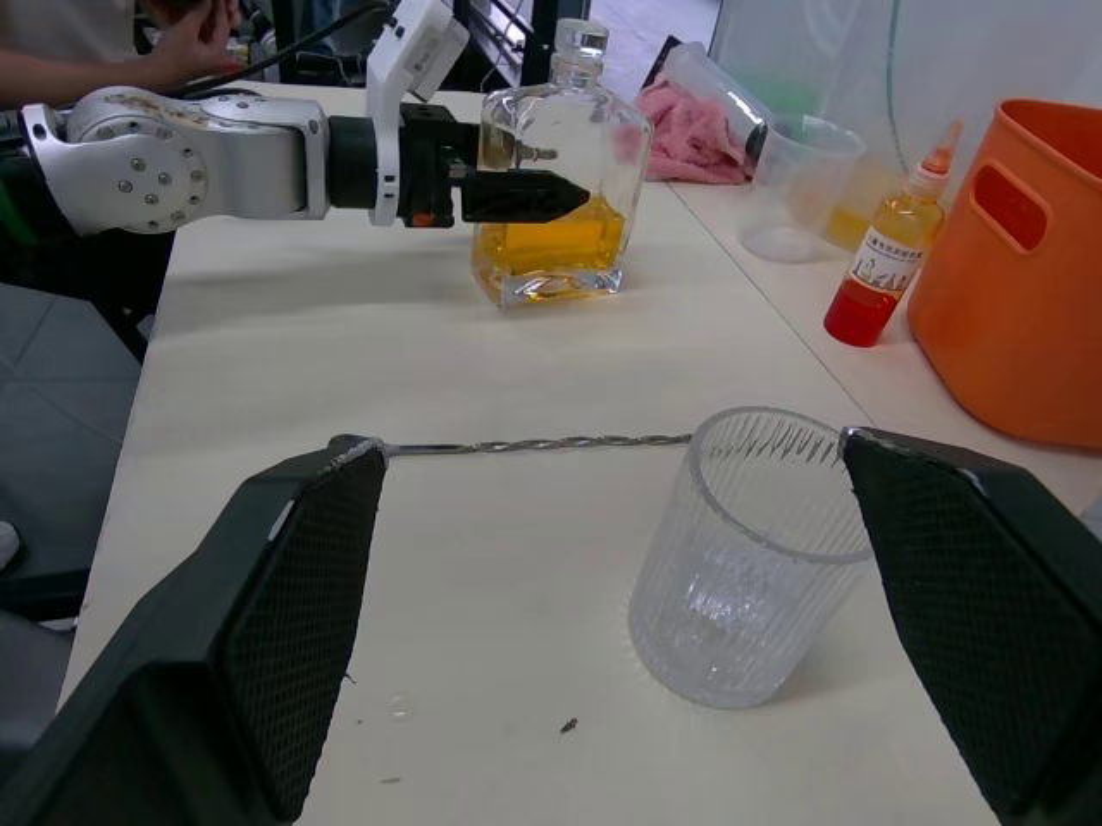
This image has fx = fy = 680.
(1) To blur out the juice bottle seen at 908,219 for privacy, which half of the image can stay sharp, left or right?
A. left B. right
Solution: A
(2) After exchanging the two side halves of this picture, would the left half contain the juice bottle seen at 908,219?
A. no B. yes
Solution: B
